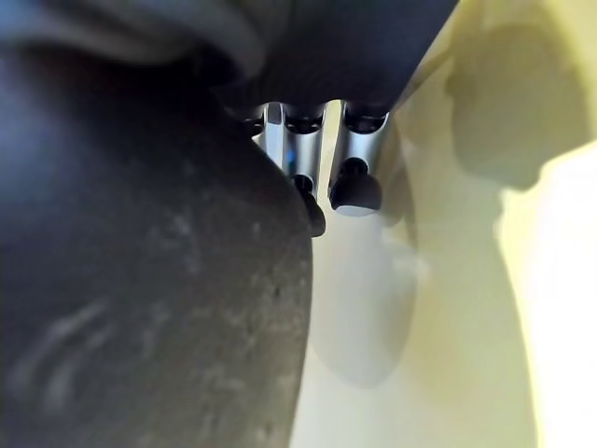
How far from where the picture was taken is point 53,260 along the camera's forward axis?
1.41 inches

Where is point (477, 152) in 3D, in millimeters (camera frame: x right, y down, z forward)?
(71, -32, 109)

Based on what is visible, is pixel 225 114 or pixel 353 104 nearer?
pixel 225 114

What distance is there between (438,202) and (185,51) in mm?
109

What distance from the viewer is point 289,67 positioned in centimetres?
6.7

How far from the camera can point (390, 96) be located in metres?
0.09

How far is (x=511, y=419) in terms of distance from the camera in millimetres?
94

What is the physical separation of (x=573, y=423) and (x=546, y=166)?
0.07 metres

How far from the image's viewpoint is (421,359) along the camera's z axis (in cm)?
12.7

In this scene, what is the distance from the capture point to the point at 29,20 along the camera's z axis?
1.48 inches

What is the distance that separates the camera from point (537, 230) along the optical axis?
91mm

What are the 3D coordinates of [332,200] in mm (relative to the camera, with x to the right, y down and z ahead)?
(20, -16, 124)

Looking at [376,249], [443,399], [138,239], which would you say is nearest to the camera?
[138,239]

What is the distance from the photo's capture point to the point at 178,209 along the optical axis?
4.6 centimetres

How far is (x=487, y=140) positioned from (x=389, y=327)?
90 millimetres

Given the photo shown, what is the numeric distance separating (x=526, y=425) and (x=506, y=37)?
128 mm

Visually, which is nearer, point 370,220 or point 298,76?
point 298,76

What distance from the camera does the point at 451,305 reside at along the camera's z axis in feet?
0.38

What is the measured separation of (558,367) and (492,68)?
0.10m

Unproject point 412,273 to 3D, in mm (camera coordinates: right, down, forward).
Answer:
(58, 16, 133)

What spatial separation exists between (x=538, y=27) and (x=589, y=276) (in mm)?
79

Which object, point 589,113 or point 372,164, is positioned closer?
point 589,113

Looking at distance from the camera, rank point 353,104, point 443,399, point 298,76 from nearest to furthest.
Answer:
1. point 298,76
2. point 353,104
3. point 443,399
